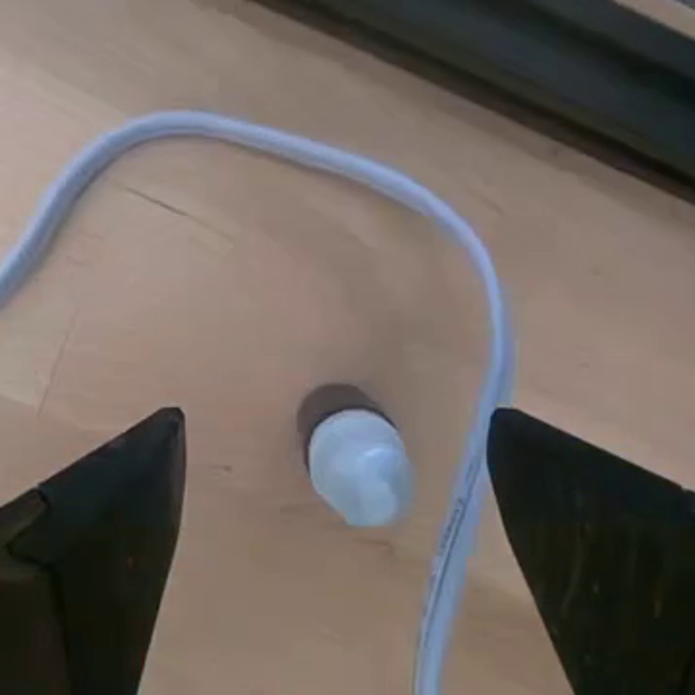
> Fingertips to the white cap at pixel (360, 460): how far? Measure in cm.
0.6 cm
